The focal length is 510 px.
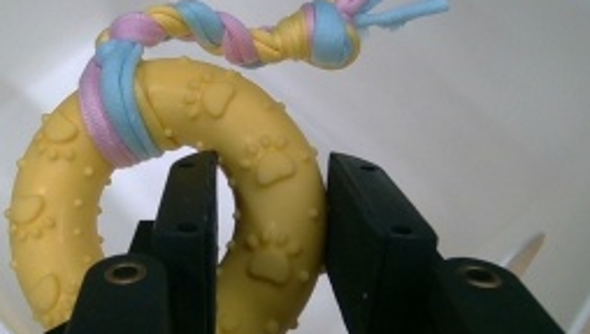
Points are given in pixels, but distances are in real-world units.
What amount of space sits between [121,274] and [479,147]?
0.194 metres

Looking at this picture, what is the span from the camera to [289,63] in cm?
28.5

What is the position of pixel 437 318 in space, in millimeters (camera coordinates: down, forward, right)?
(20, 70, 19)

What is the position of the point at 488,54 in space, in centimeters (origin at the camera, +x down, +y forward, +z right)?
(-4.3, 20.2, 7.2)

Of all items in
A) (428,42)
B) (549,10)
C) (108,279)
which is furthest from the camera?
(428,42)

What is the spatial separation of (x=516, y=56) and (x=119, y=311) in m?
0.178

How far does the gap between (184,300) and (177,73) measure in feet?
0.149

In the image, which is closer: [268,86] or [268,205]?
[268,205]

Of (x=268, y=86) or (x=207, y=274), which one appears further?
(x=268, y=86)

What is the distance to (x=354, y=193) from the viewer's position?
8.8cm

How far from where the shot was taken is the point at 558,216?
17.5cm

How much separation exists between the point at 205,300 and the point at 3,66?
24.9cm

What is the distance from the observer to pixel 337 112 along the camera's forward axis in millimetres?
281

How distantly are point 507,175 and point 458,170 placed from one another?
2.6 centimetres

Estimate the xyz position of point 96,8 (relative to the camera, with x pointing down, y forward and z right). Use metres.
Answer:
(-0.094, 0.288, -0.118)

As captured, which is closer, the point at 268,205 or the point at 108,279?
the point at 108,279

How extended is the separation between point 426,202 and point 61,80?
21.7 centimetres

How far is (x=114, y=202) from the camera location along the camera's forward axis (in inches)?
10.30

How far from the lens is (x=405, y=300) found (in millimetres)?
77

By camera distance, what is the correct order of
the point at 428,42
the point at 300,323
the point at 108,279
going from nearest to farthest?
the point at 108,279 → the point at 428,42 → the point at 300,323

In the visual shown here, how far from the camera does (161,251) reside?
2.83 inches

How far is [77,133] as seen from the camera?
0.094 m

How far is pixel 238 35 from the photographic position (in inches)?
4.40
